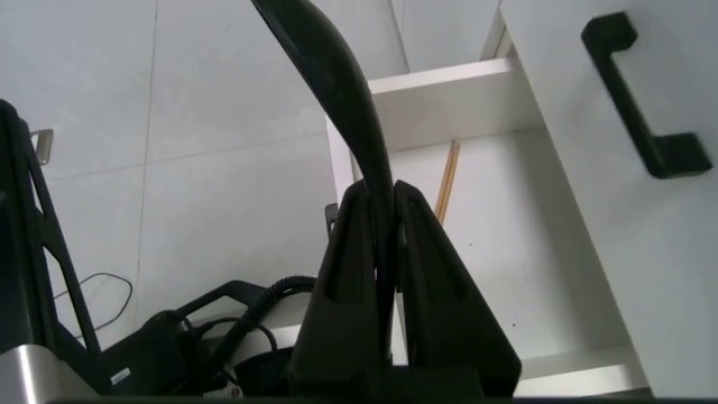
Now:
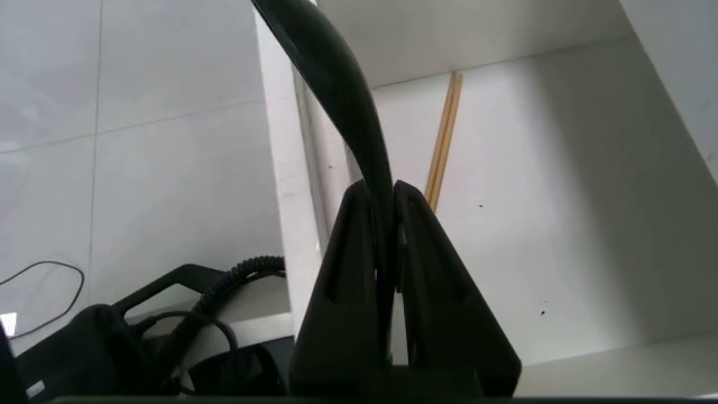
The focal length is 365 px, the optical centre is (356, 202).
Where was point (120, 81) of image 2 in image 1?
[168, 117]
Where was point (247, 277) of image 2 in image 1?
[284, 292]
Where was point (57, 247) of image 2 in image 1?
[110, 261]
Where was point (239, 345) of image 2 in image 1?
[278, 346]
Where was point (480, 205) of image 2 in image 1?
[471, 244]
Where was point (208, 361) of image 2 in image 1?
[251, 360]
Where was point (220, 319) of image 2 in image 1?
[264, 325]
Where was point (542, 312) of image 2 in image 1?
[513, 325]
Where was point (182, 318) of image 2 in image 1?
[234, 323]
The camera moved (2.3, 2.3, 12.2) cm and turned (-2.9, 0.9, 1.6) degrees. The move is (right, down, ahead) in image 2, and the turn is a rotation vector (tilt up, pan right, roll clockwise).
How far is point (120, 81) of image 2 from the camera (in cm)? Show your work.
Same point in image 1: (168, 117)
Lens distortion: small
With the camera's turn undone = (168, 117) rotated by (2.9, -0.9, -1.6) degrees = (156, 102)
Shift in x = 156 - 120 = 36 px
Pixels from centre = 156 - 356 = -200 px
Depth = (focal length · move right - pixels from centre · move ahead) / shift = (365 · 2.3 - (-200) · 12.2) / 36 = (839.5 - (-2440)) / 36 = 3279.5 / 36 = 91.1 cm
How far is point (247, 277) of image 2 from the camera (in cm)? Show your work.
Same point in image 1: (284, 292)
Lens distortion: small
With the camera's turn undone = (284, 292) rotated by (2.9, -0.9, -1.6) degrees = (281, 275)
Shift in x = 281 - 247 = 34 px
Pixels from centre = 281 - 356 = -75 px
Depth = (focal length · move right - pixels from centre · move ahead) / shift = (365 · 2.3 - (-75) · 12.2) / 34 = (839.5 - (-915)) / 34 = 1754.5 / 34 = 51.6 cm
